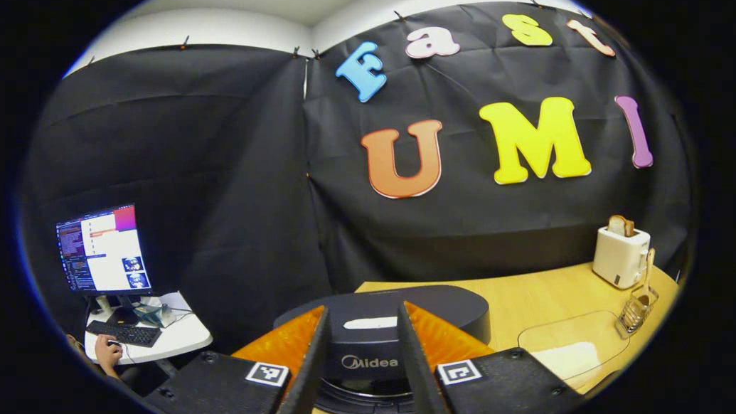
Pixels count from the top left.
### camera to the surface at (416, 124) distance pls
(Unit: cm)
approximately 67.5 centimeters

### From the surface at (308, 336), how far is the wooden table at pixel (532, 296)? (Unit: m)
approximately 0.557 meters

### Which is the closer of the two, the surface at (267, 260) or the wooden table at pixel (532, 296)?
the wooden table at pixel (532, 296)

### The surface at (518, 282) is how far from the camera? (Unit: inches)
approximately 20.2 inches

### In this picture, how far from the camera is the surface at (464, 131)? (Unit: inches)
approximately 23.6 inches

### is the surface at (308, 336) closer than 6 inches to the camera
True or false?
true

